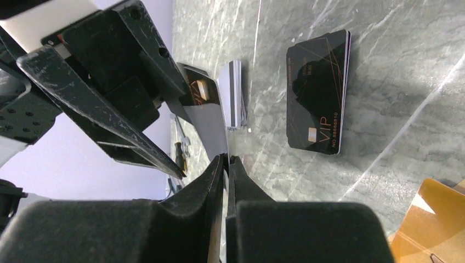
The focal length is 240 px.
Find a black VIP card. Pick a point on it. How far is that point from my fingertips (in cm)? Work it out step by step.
Where the fingertips would meet: pixel (227, 160), depth ≈ 14.9 cm
Black VIP card: pixel (317, 57), depth ≈ 18.0 cm
Forward = object depth - fingertip depth = 18.0 - 14.9 = 3.1 cm
Right of the fingertips ≈ 6.7 cm
Down from the fingertips ≈ -7.4 cm
Straight-line distance = √(forward² + right² + down²) = √(3.1² + 6.7² + (-7.4)²) = 10.5 cm
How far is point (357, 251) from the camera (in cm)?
2.9
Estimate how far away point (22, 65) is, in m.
0.140
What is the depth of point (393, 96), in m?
0.140
